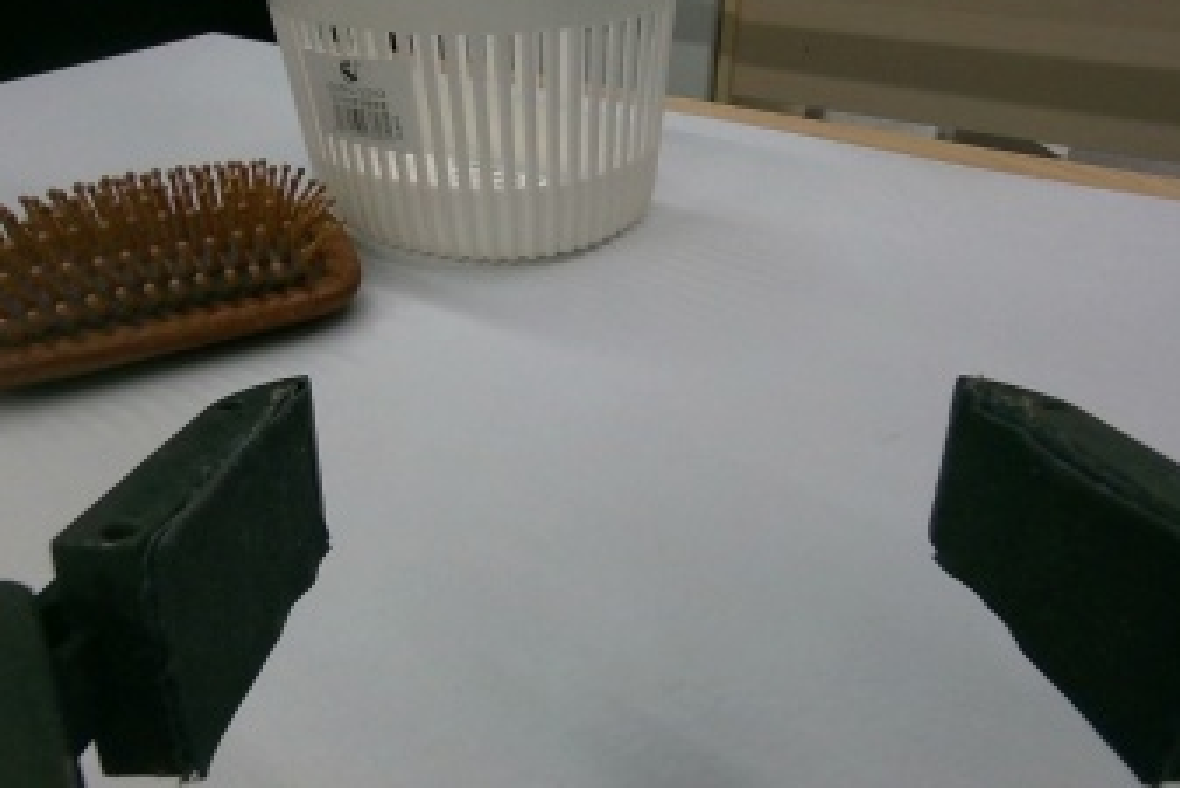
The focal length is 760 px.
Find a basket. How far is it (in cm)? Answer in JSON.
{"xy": [474, 106], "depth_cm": 24.6}
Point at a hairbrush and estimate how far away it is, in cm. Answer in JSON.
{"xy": [113, 278], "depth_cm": 22.2}
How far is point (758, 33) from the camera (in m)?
1.381
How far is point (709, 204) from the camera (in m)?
0.328
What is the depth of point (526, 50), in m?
0.235
